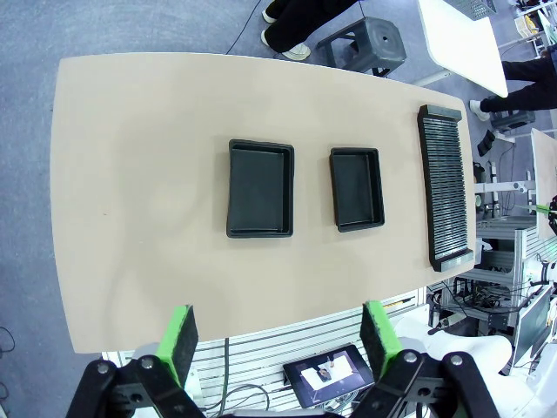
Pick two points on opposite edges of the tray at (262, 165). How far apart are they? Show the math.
Actual size ≈ 13.0 cm
Edges: (229, 188), (292, 189)
Size in the image = √((292 - 229)² + (189 - 188)²) = 63 px
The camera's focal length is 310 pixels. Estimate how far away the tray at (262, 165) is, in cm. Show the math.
Depth = focal length · actual size / size in the image = 310 · 13.0 / 63 = 64.0 cm
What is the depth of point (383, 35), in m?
1.393
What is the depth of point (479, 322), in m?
2.157
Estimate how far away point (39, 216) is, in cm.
113.2
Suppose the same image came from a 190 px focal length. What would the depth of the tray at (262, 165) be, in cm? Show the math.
Depth = focal length · actual size / size in the image = 190 · 13.0 / 63 = 39.2 cm
